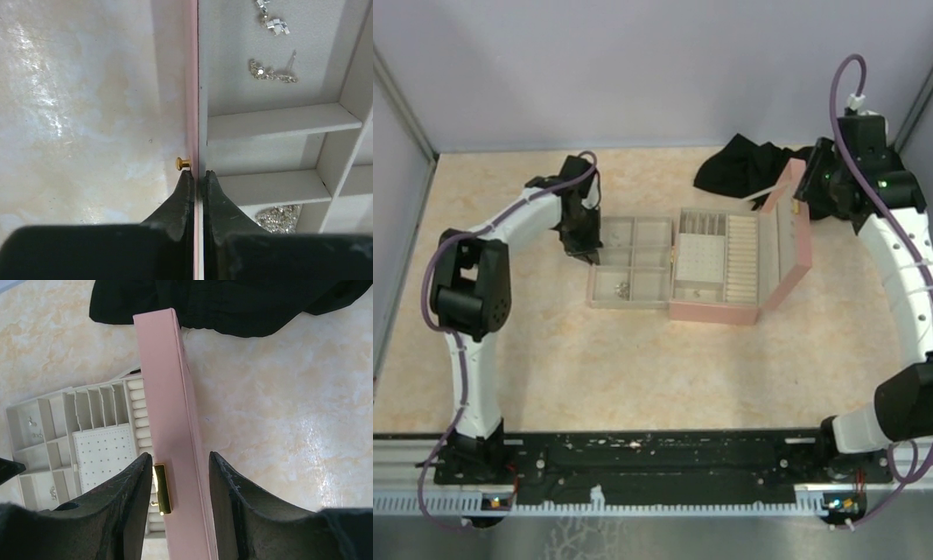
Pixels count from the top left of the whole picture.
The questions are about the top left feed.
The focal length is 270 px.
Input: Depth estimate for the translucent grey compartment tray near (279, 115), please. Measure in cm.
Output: about 13.8 cm
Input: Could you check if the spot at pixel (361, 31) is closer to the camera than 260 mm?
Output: yes
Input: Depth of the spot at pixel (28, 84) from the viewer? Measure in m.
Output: about 0.127 m
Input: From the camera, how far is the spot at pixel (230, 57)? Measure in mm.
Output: about 123 mm
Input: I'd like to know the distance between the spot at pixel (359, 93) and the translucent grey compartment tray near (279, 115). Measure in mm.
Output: about 41 mm
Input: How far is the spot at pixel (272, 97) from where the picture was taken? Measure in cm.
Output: about 13.7 cm
